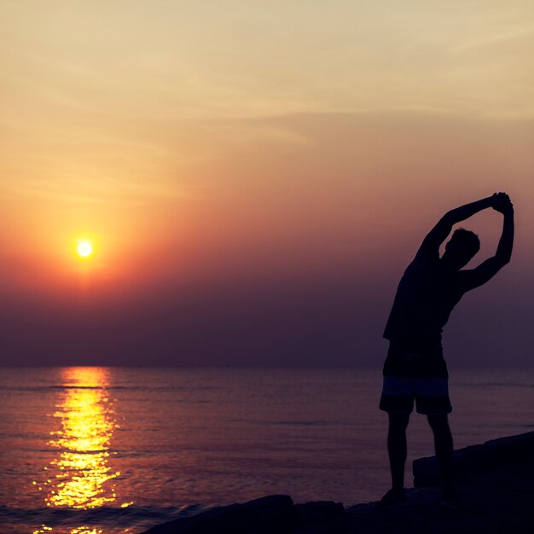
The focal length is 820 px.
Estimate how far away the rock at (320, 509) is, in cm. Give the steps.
Opposite edges: (298, 512), (343, 506)
Physical span ≈ 34.2 cm
Span in pixels = √((343 - 298)² + (512 - 506)²) = 45 px
Distance = focal length × physical span / span in pixels = 820 × 34.2 / 45 = 623.2 cm
